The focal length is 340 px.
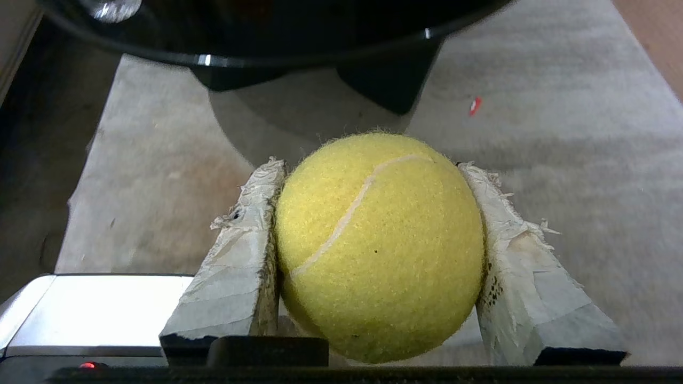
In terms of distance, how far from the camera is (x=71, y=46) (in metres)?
1.06

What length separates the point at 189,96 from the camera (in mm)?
957

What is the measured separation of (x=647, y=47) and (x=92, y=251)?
155.3 cm

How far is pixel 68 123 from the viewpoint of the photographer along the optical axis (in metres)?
0.93

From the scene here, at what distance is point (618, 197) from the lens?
76.8cm

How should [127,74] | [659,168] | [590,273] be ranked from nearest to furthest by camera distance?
[590,273]
[659,168]
[127,74]

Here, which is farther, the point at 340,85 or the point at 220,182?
the point at 340,85

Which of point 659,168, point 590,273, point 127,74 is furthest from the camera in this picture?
point 127,74

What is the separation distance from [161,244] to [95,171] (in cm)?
29.2

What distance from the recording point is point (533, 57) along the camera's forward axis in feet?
3.17

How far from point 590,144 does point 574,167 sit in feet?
0.29

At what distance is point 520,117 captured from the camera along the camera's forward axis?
34.51 inches

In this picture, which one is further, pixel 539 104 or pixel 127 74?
pixel 127 74

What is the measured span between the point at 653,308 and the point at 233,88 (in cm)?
109.0

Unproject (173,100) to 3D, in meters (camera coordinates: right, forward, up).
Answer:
(-0.471, 0.952, 0.263)

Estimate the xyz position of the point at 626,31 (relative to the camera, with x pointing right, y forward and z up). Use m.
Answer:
(0.842, 1.001, 0.484)

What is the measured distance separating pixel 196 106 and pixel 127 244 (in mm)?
401

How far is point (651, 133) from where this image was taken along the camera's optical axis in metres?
0.84

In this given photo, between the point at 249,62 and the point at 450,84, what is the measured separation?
691 mm

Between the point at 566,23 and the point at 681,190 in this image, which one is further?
the point at 566,23

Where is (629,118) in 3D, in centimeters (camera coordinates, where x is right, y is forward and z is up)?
(73.6, 86.3, 19.7)

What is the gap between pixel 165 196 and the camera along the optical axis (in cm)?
82.0

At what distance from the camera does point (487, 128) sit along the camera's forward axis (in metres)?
0.86
